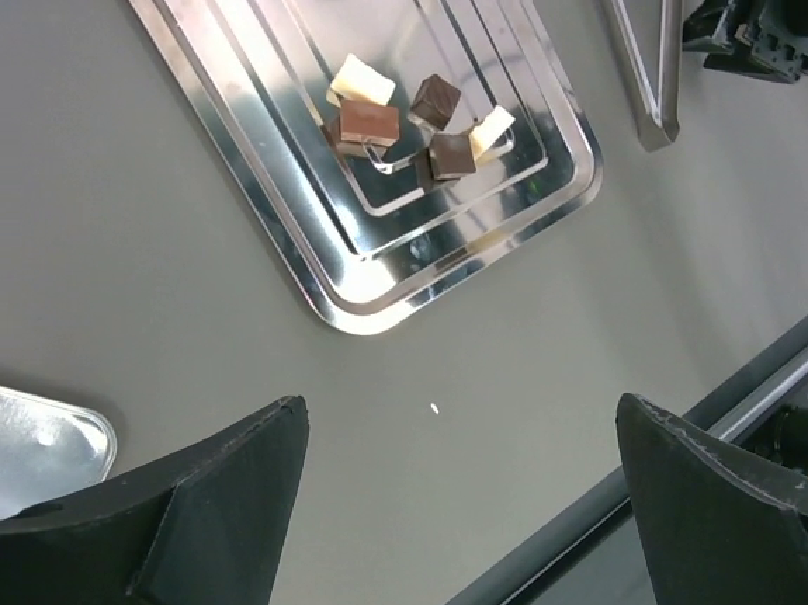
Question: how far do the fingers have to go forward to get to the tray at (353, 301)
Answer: I'd say 155 mm.

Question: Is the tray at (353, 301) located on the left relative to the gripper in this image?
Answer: yes

